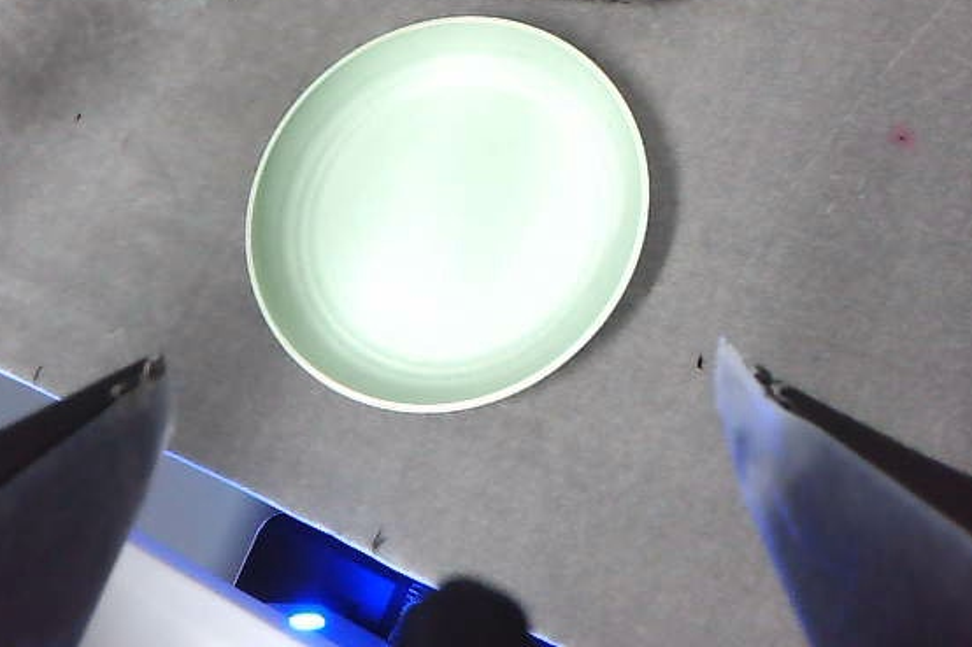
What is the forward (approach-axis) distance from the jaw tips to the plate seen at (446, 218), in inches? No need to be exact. 10 inches along the approach axis.
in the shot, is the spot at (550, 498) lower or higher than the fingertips The spot at (550, 498) is lower in the shot.
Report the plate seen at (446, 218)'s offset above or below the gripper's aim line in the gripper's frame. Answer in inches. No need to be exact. Move 3 inches down.
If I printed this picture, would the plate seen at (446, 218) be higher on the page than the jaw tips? Yes.
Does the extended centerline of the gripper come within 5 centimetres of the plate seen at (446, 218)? No.
